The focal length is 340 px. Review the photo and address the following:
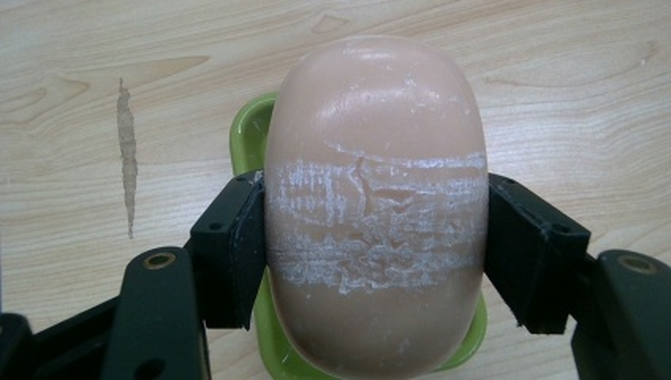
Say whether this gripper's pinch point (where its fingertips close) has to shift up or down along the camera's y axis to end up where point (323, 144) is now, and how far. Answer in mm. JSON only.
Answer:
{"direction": "up", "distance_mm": 17}

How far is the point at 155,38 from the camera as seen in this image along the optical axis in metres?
0.204

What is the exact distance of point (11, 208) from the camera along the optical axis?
0.189 m

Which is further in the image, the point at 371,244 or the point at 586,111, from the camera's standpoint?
the point at 586,111

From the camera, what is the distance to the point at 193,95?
0.197 m

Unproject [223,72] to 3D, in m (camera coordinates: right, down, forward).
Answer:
(-0.065, -0.069, 0.199)

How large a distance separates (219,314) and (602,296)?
0.239 feet

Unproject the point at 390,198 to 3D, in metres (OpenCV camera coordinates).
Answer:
(0.012, 0.002, 0.073)

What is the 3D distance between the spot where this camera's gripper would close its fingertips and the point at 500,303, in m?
0.104

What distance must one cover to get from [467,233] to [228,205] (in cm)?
5.4

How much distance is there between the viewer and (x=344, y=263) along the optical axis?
0.249ft

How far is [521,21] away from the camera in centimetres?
19.9

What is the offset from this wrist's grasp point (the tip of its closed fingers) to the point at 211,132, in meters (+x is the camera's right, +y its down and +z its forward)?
(-0.079, -0.040, 0.079)

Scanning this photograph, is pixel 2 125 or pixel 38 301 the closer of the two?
pixel 38 301

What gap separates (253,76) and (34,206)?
141mm

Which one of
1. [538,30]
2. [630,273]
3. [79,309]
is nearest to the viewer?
[630,273]

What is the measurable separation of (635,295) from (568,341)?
5.47 inches

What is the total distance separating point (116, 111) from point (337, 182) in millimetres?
182

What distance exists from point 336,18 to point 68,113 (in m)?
0.166

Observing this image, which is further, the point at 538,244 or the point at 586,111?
the point at 586,111

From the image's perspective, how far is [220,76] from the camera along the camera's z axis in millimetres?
198

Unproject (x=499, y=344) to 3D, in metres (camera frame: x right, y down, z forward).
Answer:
(0.080, 0.075, 0.167)

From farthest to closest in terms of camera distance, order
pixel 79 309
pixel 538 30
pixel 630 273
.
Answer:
pixel 538 30
pixel 79 309
pixel 630 273

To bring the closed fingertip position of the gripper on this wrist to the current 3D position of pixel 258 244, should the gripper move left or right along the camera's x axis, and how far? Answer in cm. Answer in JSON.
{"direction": "left", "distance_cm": 2.8}

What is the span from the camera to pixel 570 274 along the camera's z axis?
0.067m

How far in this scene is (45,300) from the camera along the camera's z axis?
0.584 ft

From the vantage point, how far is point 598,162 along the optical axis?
0.597ft
